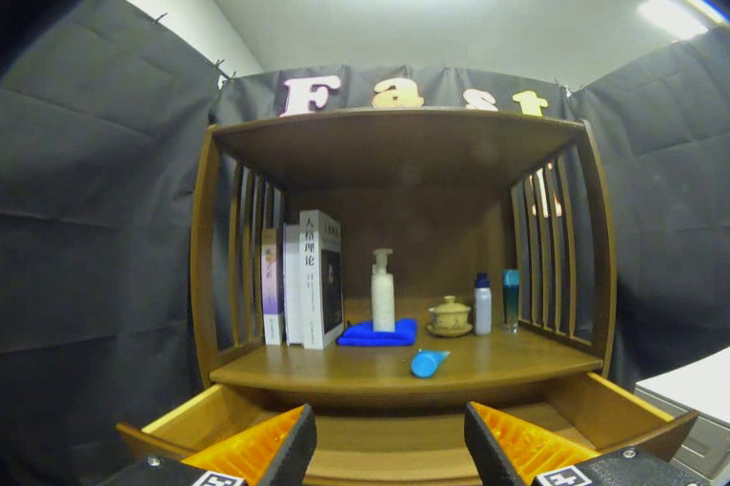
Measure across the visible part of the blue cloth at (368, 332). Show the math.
True size ≈ 13.2 cm
Opposite edges: (342, 333), (415, 331)
Apparent size = √((415 − 342)² + (333 − 331)²) = 73 px
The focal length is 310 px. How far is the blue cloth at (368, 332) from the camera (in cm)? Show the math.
Distance = focal length × true size ÷ apparent size = 310 × 13.2 ÷ 73 = 56.1 cm
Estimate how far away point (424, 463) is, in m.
0.305
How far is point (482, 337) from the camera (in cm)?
56.6
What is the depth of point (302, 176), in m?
0.586
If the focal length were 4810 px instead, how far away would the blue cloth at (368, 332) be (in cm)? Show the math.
Distance = focal length × true size ÷ apparent size = 4810 × 13.2 ÷ 73 = 869.8 cm
